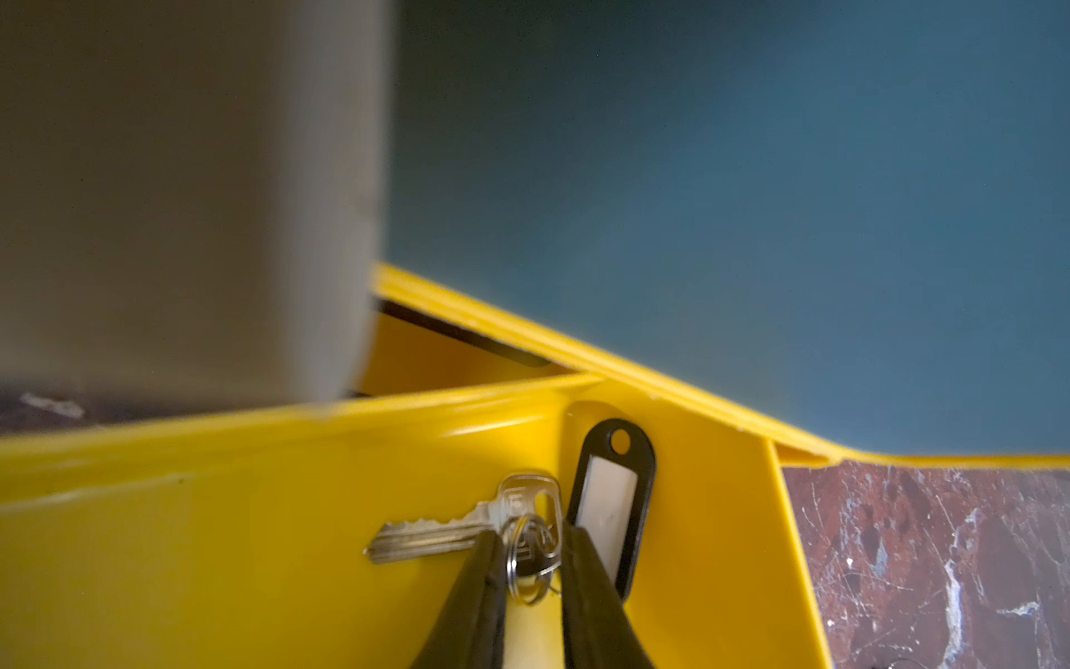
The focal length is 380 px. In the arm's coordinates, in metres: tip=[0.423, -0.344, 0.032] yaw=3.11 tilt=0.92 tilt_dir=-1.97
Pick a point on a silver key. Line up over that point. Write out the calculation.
Silver key: at (428, 535)
Going straight down, the gripper lands at: (520, 540)
Gap right in the picture ≈ -0.024 m
Gap up in the picture ≈ 0.002 m
Picture right, in the arm's axes = (cos(yaw), sin(yaw)) = (cos(3.11), sin(3.11)) = (-1.000, 0.032)
Picture up, in the arm's axes = (-sin(yaw), cos(yaw)) = (-0.032, -1.000)
Move = gap right × picture right + gap up × picture up = -0.024 × (-1.000, 0.032) + 0.002 × (-0.032, -1.000) = (0.024, -0.003) m
Target = tip + move = (0.423, -0.344) + (0.024, -0.003) = (0.447, -0.347) m
Length of the move = √(0.024² + (-0.003)²) = 0.024 m
Lined up already (within 0.02 m)? 0.024 ≥ 0.02, so no
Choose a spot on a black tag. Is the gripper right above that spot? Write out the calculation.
Black tag: at (613, 499)
Going straight down, the gripper lands at: (520, 540)
Gap right in the picture ≈ 0.025 m
Gap up in the picture ≈ 0.010 m
Picture right, in the arm's axes = (cos(yaw), sin(yaw)) = (cos(3.11), sin(3.11)) = (-1.000, 0.032)
Picture up, in the arm's axes = (-sin(yaw), cos(yaw)) = (-0.032, -1.000)
Move = gap right × picture right + gap up × picture up = 0.025 × (-1.000, 0.032) + 0.010 × (-0.032, -1.000) = (-0.025, -0.009) m
Target = tip + move = (0.423, -0.344) + (-0.025, -0.009) = (0.398, -0.353) m
Length of the move = √((-0.025)² + (-0.009)²) = 0.027 m
Lined up (within 0.02 m)? 0.027 ≥ 0.02, so no
